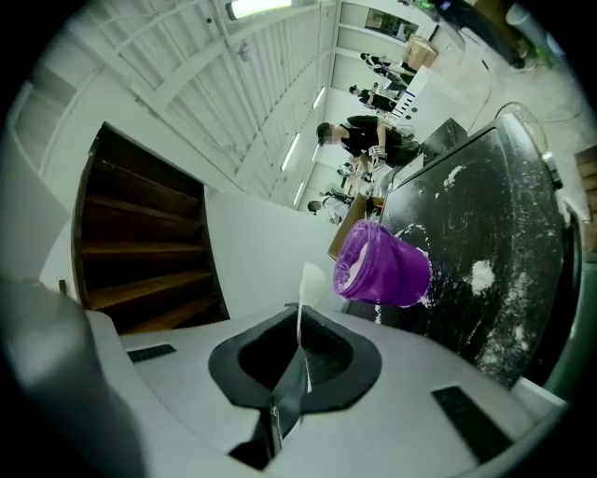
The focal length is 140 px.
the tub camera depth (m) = 0.21
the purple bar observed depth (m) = purple bar not found
